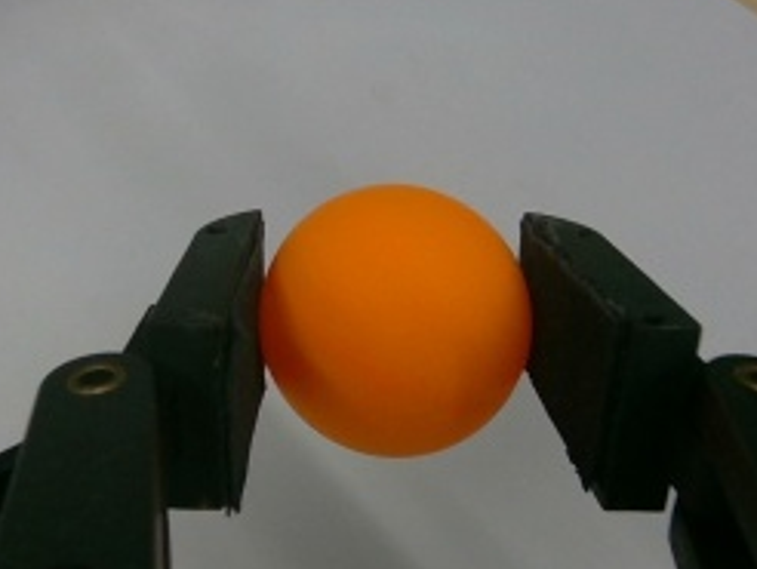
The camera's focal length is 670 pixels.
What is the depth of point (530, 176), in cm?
21.0
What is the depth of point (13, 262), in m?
0.178
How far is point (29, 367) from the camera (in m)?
0.166
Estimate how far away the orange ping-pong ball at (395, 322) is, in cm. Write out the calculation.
Actual span ≈ 3.4 cm
Endpoints: (395, 186), (395, 453)
Span in pixels = 453 - 186 = 267 px
Distance = focal length * actual span / span in pixels = 670 * 3.4 / 267 = 8.5 cm
